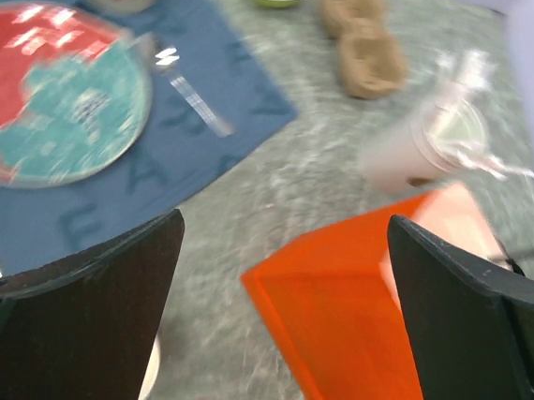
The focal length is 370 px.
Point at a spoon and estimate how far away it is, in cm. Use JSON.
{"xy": [163, 57], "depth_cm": 48.9}
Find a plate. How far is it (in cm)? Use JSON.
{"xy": [76, 86], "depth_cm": 43.5}
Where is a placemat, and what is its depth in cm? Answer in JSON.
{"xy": [47, 224], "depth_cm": 39.3}
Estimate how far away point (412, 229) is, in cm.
12.6
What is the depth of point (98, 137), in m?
0.427
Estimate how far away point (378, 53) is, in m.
0.597
